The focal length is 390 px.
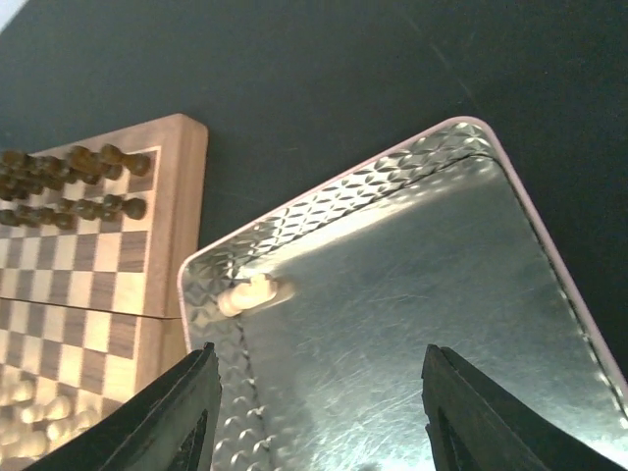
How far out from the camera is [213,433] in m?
0.09

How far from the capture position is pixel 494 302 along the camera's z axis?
17.1 centimetres

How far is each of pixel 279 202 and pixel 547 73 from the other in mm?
157

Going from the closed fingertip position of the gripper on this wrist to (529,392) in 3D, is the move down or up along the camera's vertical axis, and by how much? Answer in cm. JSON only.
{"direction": "down", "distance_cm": 3.2}

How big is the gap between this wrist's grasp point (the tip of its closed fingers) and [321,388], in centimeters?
12.3

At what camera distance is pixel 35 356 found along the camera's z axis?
1.048ft

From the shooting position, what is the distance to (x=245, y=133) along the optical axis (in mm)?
269

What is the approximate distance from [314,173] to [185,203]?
0.10m

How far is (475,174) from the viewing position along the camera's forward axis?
183mm

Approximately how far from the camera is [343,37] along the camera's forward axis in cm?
23.8

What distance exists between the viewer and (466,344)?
0.574 feet

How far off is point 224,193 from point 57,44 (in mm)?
353

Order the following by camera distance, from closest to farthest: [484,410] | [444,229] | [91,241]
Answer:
[484,410], [444,229], [91,241]

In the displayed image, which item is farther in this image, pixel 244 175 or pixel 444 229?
pixel 244 175

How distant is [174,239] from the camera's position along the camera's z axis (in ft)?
0.85

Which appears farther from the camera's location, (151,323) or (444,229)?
(151,323)

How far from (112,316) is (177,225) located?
0.08m

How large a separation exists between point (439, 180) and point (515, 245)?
0.05 m

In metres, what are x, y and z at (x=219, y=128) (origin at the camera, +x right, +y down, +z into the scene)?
(-0.067, -0.080, 0.283)

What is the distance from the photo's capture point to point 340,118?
231 mm

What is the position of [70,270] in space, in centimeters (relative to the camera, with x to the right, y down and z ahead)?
(-19.6, 2.7, 31.1)

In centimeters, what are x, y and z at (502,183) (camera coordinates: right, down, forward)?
(8.9, -2.4, 17.7)

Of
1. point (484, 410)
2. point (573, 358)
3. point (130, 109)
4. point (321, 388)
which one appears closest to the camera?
point (484, 410)

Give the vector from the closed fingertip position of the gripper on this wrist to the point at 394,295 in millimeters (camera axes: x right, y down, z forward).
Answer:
(40, -3, 100)

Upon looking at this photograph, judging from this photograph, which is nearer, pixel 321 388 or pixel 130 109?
pixel 321 388

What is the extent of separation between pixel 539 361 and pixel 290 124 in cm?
18.9

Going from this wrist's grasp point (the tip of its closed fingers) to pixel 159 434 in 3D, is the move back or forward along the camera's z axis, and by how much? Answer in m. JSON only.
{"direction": "back", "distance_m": 0.033}
